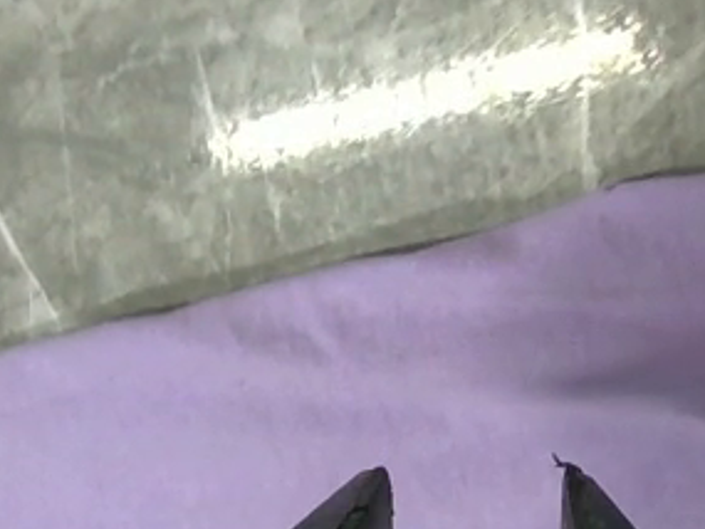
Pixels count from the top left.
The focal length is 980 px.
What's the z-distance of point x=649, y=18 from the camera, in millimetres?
Around 154 mm.
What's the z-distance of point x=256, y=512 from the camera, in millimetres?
Around 219 mm.
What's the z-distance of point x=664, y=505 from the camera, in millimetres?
Around 171 mm.
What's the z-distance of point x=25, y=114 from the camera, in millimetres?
Around 221 mm.
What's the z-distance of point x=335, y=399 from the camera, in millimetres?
Around 201 mm.
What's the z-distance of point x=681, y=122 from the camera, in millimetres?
Around 155 mm.
